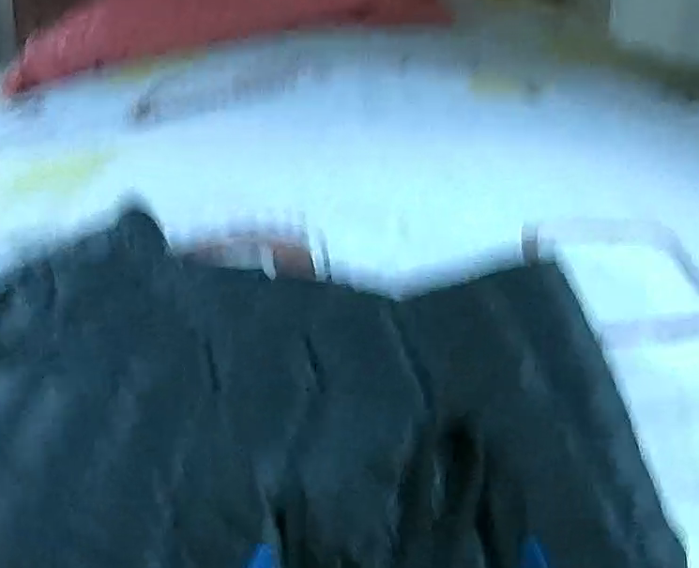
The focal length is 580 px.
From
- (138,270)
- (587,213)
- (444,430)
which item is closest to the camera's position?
(444,430)

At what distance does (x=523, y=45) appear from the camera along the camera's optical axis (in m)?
0.839

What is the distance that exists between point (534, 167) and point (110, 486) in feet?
1.203

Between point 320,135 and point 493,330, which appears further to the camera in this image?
point 320,135

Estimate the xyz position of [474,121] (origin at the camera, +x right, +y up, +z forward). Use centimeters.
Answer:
(11.1, 15.4, 51.5)

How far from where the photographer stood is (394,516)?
0.529 feet

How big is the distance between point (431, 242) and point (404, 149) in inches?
5.91

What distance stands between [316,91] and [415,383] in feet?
1.637

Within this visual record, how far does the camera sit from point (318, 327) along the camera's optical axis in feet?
0.780

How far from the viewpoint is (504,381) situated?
0.611ft

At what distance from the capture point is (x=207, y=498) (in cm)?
17.7

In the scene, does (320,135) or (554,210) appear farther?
(320,135)

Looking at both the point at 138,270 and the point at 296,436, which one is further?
the point at 138,270

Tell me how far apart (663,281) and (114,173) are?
17.38 inches

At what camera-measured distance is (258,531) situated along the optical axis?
0.166 metres

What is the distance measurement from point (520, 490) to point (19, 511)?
0.578 ft

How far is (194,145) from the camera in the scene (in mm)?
513

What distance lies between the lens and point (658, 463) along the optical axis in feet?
0.633

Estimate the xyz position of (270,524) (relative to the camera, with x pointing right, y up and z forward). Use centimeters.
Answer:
(-2.6, -7.3, 16.7)

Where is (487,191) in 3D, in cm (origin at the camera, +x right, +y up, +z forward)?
(9.3, 6.6, 38.8)

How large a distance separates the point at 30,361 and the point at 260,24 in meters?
0.868

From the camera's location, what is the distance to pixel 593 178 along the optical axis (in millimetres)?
408

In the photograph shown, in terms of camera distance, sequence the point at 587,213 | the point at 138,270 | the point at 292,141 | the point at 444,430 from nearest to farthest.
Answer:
the point at 444,430 → the point at 138,270 → the point at 587,213 → the point at 292,141
